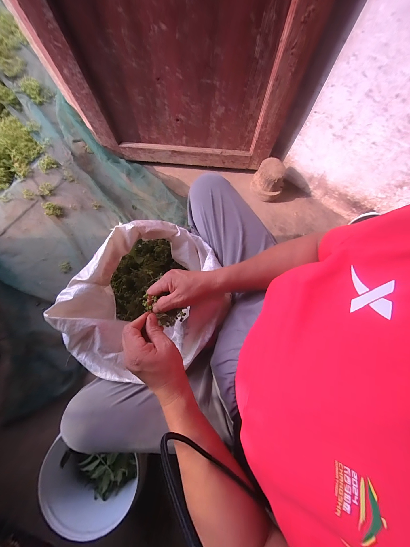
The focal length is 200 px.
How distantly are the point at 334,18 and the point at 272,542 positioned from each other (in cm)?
102.6

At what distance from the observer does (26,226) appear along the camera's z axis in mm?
894

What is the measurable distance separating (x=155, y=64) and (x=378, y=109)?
671mm

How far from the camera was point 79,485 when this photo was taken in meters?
0.551

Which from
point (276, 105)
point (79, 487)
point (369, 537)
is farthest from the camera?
point (276, 105)

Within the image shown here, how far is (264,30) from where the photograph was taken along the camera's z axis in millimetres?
497

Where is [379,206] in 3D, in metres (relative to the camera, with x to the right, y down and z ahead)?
(0.700, -0.267, 0.788)

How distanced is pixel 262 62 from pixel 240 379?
2.665 ft

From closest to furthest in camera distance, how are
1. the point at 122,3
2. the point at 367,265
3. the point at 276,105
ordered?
the point at 367,265 < the point at 122,3 < the point at 276,105

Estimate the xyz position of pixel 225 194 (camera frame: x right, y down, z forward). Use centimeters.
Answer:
(4.8, -18.2, 45.6)

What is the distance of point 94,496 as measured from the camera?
0.552m

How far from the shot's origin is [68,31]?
20.55 inches

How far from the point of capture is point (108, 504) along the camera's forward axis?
0.536 metres

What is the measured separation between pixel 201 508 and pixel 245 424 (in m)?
0.104

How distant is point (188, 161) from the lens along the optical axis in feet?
3.067

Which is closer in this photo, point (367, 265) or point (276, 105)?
point (367, 265)

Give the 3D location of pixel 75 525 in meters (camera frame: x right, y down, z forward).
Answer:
(-0.317, 0.615, 0.481)

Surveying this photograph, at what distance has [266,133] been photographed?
76.2cm

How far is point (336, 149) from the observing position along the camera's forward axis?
2.393ft

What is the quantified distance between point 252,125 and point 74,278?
2.667ft

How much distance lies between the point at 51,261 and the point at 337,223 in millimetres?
1321

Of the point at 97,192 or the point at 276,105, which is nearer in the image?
the point at 276,105

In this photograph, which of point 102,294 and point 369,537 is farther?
point 102,294
